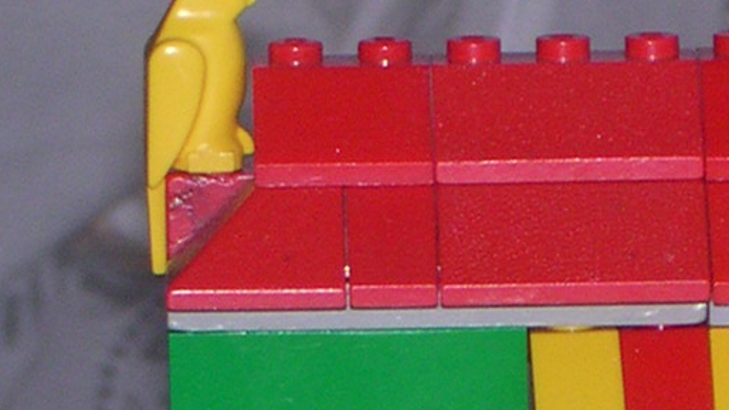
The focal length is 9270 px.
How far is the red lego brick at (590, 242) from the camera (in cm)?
83.1
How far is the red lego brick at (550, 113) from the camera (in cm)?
83.6
